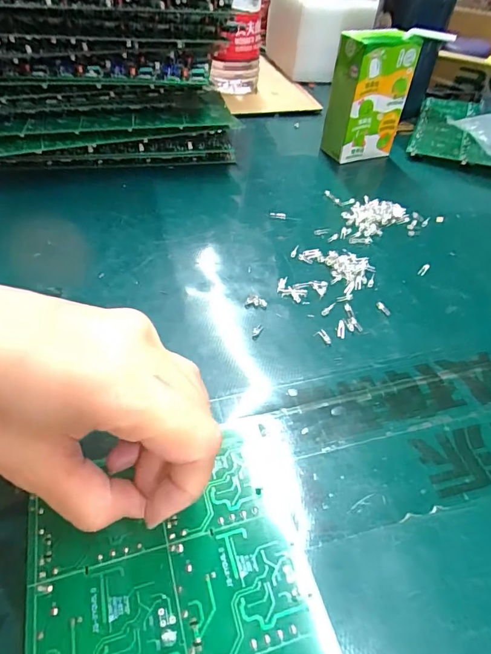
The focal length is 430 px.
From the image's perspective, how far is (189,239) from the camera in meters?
0.331

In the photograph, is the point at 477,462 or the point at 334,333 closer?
the point at 477,462

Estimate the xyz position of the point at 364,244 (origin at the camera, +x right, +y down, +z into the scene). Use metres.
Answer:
(0.095, -0.066, 0.341)

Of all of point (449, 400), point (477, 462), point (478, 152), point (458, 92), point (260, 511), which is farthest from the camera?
point (458, 92)

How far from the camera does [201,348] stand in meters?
0.257

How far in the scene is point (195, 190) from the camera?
38.3cm

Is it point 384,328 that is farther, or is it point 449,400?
point 384,328

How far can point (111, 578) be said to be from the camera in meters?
0.167

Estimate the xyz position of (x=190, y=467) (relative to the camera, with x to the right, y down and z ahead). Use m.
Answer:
(-0.018, 0.047, 0.144)

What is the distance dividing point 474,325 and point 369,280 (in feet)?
0.245

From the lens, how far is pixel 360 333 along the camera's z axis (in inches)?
10.81

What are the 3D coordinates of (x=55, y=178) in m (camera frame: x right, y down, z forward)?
(-0.171, -0.133, 0.383)

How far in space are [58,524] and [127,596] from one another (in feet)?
0.136

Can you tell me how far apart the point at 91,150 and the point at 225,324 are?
0.220 meters

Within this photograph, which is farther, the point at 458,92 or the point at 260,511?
the point at 458,92

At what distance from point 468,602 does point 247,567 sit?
0.304 feet

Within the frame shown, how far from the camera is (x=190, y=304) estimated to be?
0.283 m

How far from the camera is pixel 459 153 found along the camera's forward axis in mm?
445

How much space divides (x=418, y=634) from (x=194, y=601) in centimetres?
8.9

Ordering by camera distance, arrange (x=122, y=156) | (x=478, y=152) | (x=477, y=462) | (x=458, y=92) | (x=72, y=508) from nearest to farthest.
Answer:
(x=72, y=508), (x=477, y=462), (x=122, y=156), (x=478, y=152), (x=458, y=92)

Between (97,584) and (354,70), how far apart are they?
42.0 centimetres

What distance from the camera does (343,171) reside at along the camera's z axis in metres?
0.441

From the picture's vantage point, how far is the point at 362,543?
7.45 inches
